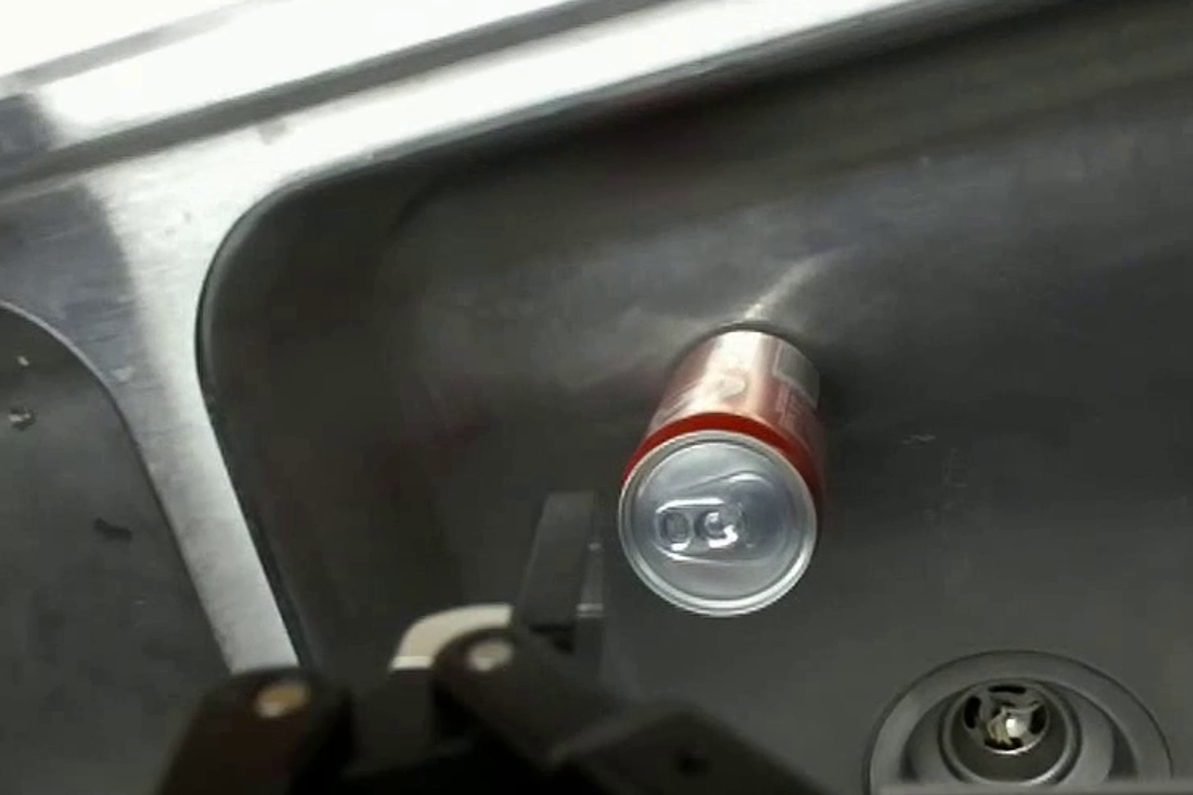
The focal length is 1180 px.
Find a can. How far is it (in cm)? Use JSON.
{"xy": [723, 471], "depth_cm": 31.4}
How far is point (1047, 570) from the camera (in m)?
0.42
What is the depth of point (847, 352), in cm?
40.5
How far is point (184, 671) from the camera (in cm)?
48.3
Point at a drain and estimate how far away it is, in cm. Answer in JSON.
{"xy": [1010, 718], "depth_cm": 44.3}
